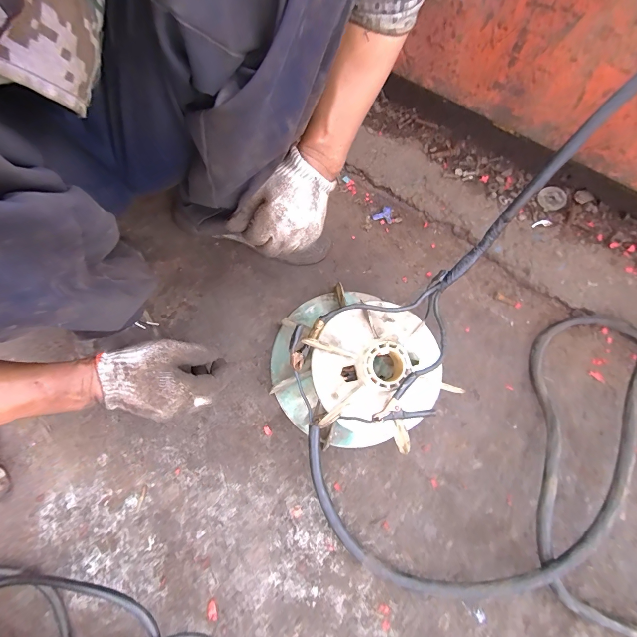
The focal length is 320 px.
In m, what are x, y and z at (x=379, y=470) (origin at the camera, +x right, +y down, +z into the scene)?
(0.084, 0.209, 0.436)

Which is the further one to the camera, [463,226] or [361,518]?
[463,226]

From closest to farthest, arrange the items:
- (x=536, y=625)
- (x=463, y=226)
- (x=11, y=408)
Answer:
(x=11, y=408)
(x=536, y=625)
(x=463, y=226)

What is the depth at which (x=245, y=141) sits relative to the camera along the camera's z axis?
277mm

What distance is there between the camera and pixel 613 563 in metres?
0.407

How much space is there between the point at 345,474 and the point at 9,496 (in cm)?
43.0

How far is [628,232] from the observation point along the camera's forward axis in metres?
0.516

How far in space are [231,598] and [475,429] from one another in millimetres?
382

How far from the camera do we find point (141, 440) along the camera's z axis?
0.436 m

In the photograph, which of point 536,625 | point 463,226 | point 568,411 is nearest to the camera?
point 536,625

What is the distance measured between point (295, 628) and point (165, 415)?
11.40 inches

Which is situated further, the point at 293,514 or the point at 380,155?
the point at 380,155

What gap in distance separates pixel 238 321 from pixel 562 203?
574 mm

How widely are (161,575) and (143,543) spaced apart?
44mm

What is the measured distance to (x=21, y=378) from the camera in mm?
309

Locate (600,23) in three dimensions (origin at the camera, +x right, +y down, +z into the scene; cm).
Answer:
(28.5, -29.8, 32.1)

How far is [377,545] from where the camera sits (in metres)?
0.403

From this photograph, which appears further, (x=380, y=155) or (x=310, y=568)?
(x=380, y=155)

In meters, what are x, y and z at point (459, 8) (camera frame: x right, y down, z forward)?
(0.169, -0.372, 0.381)

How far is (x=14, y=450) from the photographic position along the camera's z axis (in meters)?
0.427

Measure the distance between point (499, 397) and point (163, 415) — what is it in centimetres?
46.3

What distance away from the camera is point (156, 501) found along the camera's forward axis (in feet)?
1.351

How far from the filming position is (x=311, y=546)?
15.74 inches
